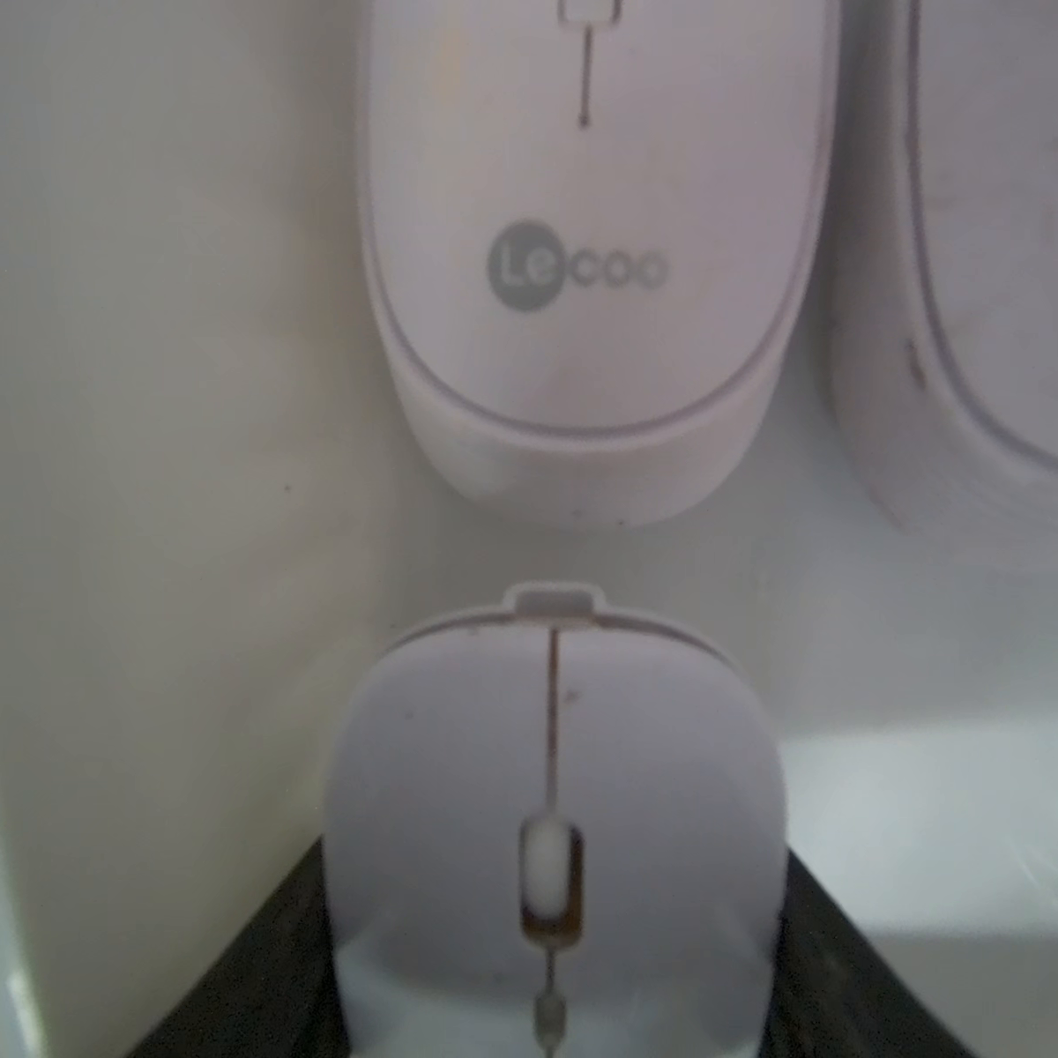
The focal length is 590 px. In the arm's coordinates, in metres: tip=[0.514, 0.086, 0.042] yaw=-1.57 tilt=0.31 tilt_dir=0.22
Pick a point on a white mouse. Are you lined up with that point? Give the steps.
White mouse: pixel (552, 779)
Spot straight below the gripper: (555, 858)
Offset right in the picture ~ 0.001 m
Offset up in the picture ~ 0.028 m
Picture right, in the arm's axes = (cos(yaw), sin(yaw)) = (cos(-1.57), sin(-1.57)) = (0.001, -1.000)
Picture up, in the arm's axes = (-sin(yaw), cos(yaw)) = (1.000, 0.001)
Move = offset right * picture right + offset up * picture up = 0.001 * (0.001, -1.000) + 0.028 * (1.000, 0.001) = (0.028, -0.001) m
Goal = tip + move = (0.514, 0.086) + (0.028, -0.001) = (0.542, 0.085) m
Distance to move = sqrt(0.028**2 + (-0.001)**2) = 0.028 m
Lined up (within 0.02 m)? 0.028 >= 0.02, so no
